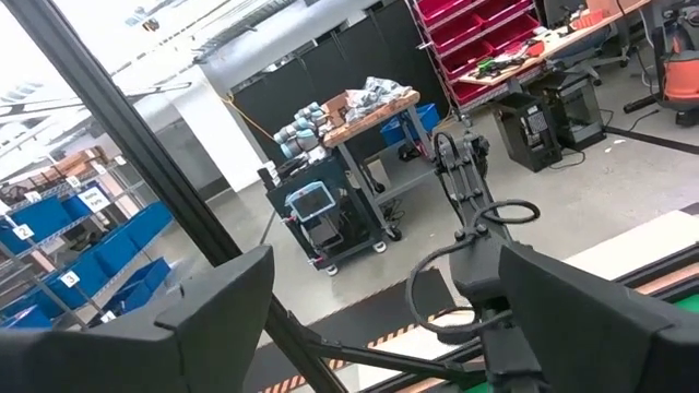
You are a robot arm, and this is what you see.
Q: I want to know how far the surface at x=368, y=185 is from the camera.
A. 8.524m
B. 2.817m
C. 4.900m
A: B.
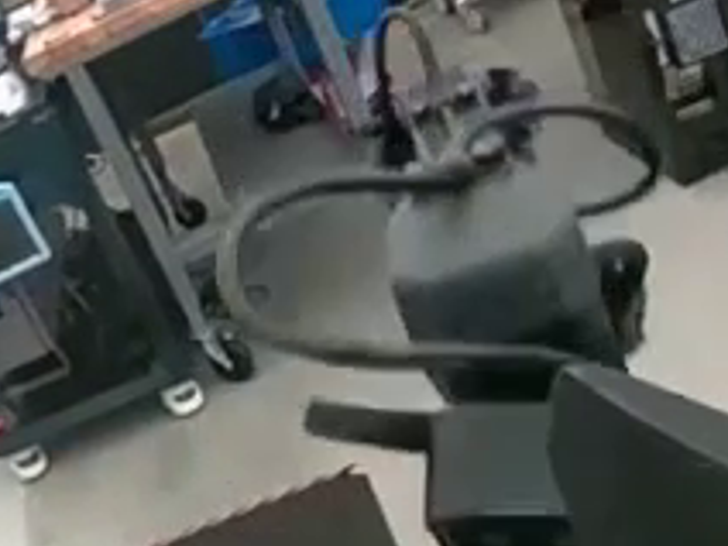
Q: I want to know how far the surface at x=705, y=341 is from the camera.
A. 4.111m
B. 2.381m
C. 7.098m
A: B.
